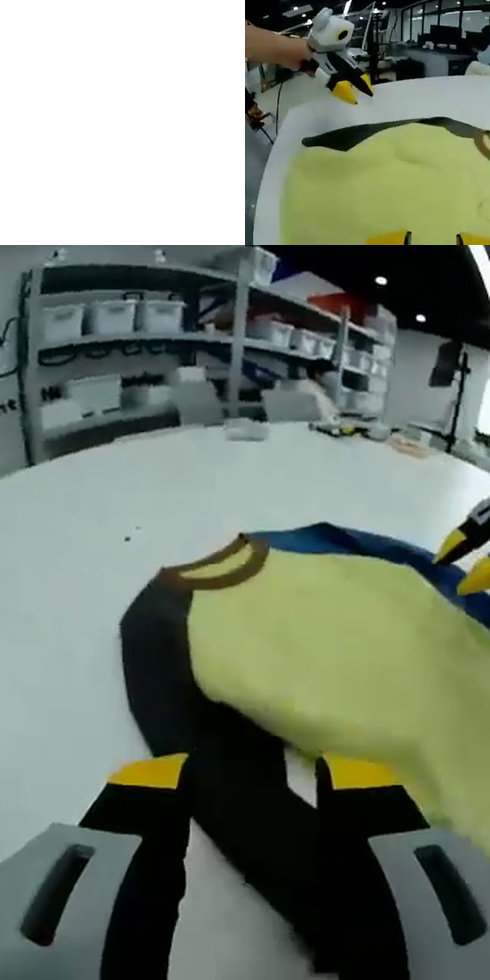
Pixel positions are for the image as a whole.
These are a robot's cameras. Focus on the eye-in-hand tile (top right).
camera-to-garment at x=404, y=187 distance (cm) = 22.4
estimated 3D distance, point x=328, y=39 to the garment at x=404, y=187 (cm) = 29.1
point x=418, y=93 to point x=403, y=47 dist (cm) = 520.1
